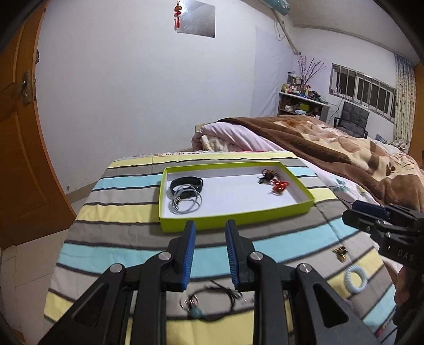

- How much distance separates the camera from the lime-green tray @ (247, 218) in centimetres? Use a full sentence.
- The z-distance from the camera to the lime-green tray @ (247, 218) is 24.5 cm.
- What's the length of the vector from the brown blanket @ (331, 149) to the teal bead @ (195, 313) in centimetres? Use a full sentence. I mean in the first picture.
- The distance separating the brown blanket @ (331, 149) and the teal bead @ (195, 313) is roughly 86.0 cm.
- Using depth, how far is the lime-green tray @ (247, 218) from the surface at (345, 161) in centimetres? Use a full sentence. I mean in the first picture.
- The vector from the lime-green tray @ (247, 218) to the surface at (345, 161) has a length of 67.8 cm.
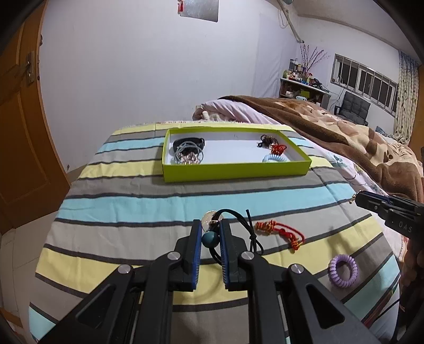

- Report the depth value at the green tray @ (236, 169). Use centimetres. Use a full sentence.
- Looking through the camera, the green tray @ (236, 169) is about 25.5 cm away.
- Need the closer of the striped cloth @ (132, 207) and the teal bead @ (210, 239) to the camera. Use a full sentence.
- In this photo, of the striped cloth @ (132, 207) and the teal bead @ (210, 239), the one closer to the camera is the teal bead.
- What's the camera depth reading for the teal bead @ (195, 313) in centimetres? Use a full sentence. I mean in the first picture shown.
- The teal bead @ (195, 313) has a depth from the camera of 13.8 cm.
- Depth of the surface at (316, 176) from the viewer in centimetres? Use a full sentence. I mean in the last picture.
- Relative to the camera, the surface at (316, 176) sits at a depth of 29.1 cm.
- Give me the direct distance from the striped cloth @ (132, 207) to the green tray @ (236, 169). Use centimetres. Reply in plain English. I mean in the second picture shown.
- Straight-line distance, the striped cloth @ (132, 207) to the green tray @ (236, 169): 16.5 cm.
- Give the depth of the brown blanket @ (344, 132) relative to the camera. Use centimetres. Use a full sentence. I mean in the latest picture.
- The brown blanket @ (344, 132) appears at a camera distance of 64.2 cm.
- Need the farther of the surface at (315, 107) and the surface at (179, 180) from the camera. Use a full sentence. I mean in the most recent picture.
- When the surface at (315, 107) and the surface at (179, 180) are compared by camera distance, the farther is the surface at (315, 107).
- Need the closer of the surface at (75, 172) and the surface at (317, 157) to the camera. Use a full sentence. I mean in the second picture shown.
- Of the two, the surface at (75, 172) and the surface at (317, 157), the one nearest the camera is the surface at (317, 157).
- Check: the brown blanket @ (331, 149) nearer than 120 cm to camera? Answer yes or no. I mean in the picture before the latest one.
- yes
